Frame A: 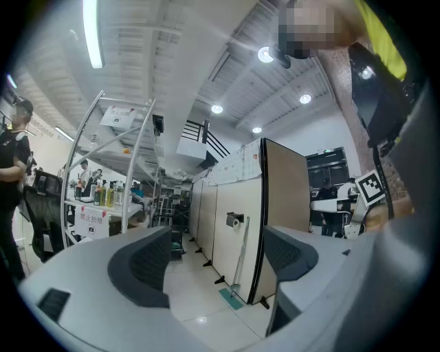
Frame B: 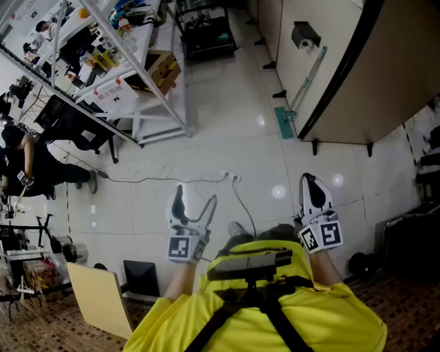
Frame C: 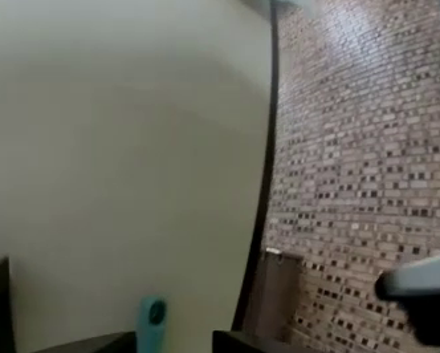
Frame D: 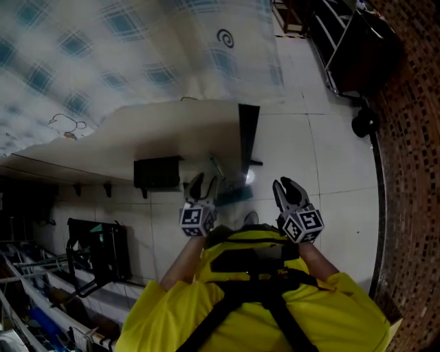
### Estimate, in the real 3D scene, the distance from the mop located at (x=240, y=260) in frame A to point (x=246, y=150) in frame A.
Looks like 1.22m.

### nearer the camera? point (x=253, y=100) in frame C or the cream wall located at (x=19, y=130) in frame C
The cream wall located at (x=19, y=130) in frame C is the nearer one.

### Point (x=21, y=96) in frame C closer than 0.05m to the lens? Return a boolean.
False

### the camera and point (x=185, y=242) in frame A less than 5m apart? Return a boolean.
True

